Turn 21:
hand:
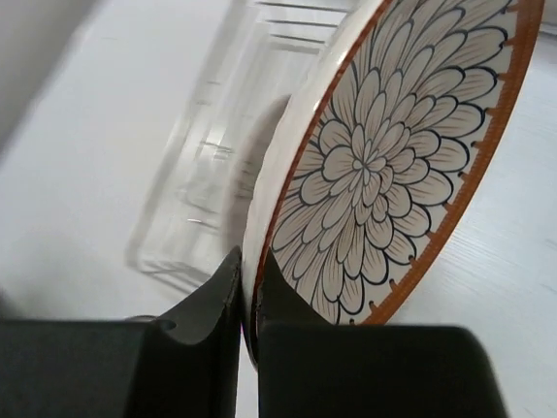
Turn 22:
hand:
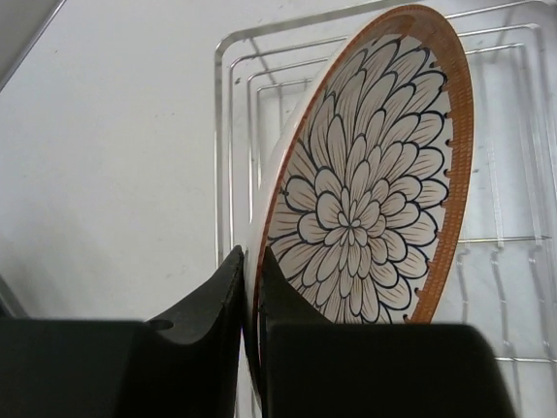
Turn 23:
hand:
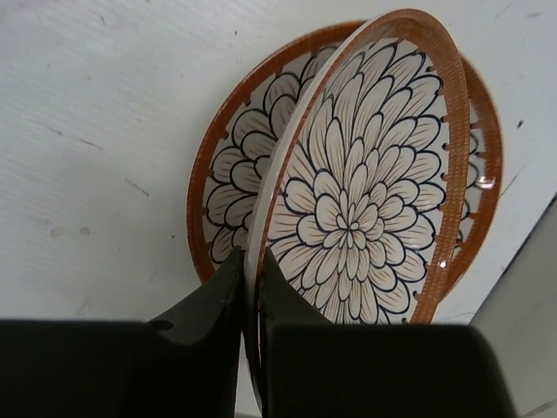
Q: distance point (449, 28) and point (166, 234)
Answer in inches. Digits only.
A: 8.8
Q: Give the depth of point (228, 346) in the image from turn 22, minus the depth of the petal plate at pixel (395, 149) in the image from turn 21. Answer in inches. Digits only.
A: -4.1
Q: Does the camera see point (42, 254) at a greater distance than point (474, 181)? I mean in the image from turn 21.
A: Yep
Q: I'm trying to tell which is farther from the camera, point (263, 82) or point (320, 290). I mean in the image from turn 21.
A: point (263, 82)
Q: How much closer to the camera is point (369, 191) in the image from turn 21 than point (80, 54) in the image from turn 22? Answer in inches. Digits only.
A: 15.2
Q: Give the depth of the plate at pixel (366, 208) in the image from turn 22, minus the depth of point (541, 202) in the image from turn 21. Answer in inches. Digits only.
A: -9.2
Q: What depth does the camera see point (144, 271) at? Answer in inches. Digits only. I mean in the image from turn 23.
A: 9.3
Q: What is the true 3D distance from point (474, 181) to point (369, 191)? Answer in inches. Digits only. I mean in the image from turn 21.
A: 2.5
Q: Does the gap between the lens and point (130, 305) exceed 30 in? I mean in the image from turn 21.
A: Nope
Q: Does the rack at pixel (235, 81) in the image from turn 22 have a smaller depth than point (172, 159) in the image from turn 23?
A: Nope
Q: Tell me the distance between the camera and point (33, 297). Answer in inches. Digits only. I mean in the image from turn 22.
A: 21.3
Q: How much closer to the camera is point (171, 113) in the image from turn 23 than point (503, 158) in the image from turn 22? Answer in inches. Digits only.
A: 7.0
